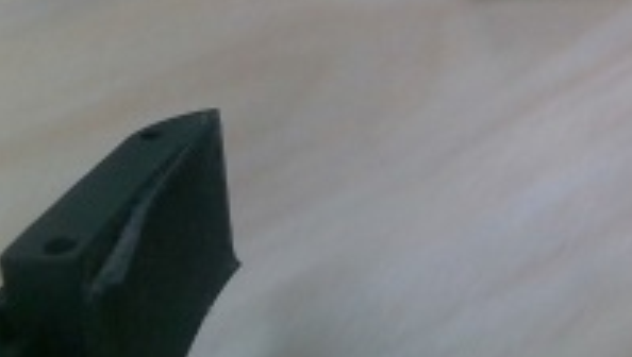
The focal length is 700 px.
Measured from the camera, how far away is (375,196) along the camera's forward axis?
0.457 feet

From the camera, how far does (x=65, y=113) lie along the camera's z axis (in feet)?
0.519

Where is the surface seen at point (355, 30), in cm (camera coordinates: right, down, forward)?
(0.9, -3.4, 15.7)

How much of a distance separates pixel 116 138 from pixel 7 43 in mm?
40

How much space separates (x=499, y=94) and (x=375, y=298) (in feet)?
0.167

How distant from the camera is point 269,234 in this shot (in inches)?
5.49

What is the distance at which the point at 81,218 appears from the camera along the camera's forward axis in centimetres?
7.5

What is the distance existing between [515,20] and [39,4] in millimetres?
113

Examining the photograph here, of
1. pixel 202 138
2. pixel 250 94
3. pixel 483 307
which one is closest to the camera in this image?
pixel 202 138

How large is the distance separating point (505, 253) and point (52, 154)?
0.096 m

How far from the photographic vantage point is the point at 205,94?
15.5cm

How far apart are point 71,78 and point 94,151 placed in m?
0.020

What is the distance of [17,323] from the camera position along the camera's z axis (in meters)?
0.070

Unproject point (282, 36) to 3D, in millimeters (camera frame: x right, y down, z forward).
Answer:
(-7, -33, 159)

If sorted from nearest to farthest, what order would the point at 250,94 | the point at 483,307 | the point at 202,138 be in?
the point at 202,138, the point at 483,307, the point at 250,94

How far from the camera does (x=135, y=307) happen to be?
7.5cm

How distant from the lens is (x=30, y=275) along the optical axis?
0.069 metres

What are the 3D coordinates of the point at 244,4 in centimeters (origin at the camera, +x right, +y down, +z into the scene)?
(-1.7, -4.1, 16.5)

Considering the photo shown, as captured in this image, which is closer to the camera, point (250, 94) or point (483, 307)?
point (483, 307)

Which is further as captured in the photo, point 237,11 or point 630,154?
point 237,11

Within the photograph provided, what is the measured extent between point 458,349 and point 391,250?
2.2cm

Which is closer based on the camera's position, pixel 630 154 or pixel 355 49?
pixel 630 154

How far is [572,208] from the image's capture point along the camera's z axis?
132 mm
